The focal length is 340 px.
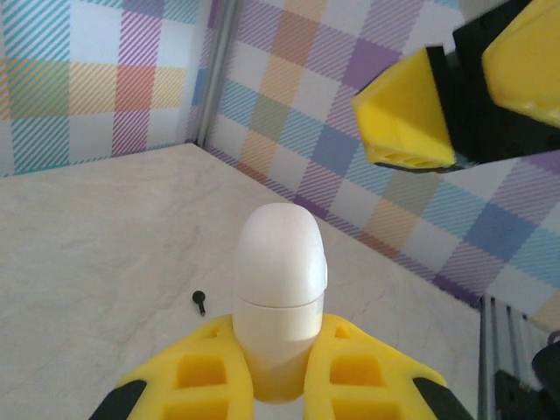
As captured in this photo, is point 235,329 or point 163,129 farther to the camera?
point 163,129

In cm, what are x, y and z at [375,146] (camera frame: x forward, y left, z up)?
(13.6, -4.0, 2.6)

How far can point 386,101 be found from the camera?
139mm

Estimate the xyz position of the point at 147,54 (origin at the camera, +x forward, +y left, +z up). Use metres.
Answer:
(0.648, 0.242, 0.297)

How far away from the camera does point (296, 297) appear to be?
68mm

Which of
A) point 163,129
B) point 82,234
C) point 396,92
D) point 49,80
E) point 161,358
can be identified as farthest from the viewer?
point 163,129

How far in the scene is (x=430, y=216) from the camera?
0.684 meters

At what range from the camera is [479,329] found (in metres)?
0.567

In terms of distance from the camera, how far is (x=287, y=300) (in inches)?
2.68

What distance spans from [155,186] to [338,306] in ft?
1.239

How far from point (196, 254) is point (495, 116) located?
16.50 inches

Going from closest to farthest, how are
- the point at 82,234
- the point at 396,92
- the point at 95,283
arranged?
the point at 396,92
the point at 95,283
the point at 82,234

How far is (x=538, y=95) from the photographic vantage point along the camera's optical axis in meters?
0.089

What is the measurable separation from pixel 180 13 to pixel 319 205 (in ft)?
1.607

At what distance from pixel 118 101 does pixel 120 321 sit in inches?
17.51

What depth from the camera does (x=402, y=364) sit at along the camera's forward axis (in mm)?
65

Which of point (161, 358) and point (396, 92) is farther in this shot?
point (396, 92)

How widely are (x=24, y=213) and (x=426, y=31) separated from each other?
2.299ft

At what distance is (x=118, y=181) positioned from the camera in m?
0.596

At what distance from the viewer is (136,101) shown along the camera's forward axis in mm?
681

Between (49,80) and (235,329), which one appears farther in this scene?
(49,80)

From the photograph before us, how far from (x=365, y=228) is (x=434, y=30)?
1.313 feet

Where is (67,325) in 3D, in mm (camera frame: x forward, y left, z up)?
(347, 211, -116)
